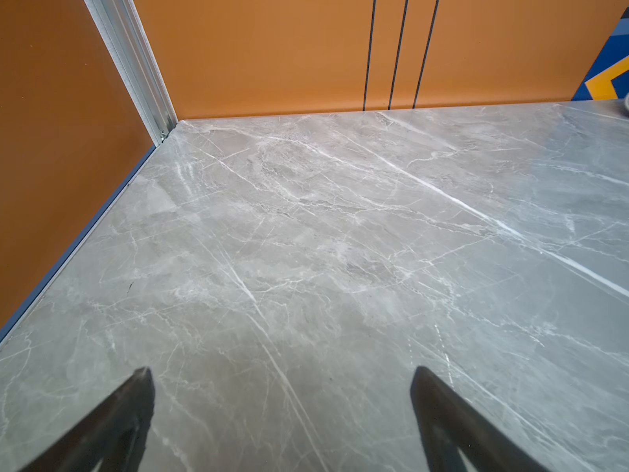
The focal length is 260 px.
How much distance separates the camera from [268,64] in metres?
0.38

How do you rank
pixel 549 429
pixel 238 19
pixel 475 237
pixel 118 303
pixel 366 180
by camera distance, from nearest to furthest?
pixel 549 429 → pixel 118 303 → pixel 475 237 → pixel 366 180 → pixel 238 19

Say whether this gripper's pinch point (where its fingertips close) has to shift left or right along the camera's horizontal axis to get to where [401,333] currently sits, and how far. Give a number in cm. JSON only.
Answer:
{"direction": "right", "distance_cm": 6.7}

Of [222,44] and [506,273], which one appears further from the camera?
[222,44]

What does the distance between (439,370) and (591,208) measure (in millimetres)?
199

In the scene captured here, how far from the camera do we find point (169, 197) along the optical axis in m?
0.28

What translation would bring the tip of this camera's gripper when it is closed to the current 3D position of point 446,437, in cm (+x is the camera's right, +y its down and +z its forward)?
(5.1, 0.7, -0.9)

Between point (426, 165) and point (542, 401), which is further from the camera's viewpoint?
point (426, 165)

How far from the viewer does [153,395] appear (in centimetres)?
8.9

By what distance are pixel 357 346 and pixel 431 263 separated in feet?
0.29

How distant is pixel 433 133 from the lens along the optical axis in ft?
1.10

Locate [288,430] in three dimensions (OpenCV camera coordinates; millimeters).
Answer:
(-15, 100, 147)

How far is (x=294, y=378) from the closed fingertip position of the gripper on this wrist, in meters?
0.08

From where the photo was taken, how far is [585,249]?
221 mm

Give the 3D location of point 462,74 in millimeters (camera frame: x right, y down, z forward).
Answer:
(201, -209, 388)

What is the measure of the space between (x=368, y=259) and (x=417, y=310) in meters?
0.05

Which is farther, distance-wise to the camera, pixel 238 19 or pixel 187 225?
pixel 238 19

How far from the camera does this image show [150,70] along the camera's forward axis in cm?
37.7

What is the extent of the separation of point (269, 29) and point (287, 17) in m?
0.03

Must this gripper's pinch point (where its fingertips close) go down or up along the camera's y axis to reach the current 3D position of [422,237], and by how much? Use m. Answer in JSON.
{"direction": "up", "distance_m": 0.048}

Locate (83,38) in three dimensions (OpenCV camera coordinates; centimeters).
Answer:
(-28.9, -23.2, 29.5)

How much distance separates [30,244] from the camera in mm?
247

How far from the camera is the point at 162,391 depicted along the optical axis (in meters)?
0.16

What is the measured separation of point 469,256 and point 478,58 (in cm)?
29.8

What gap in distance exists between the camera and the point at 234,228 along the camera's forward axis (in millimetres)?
245

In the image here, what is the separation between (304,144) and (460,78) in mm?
243

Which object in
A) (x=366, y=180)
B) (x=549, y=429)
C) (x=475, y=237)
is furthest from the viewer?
(x=366, y=180)
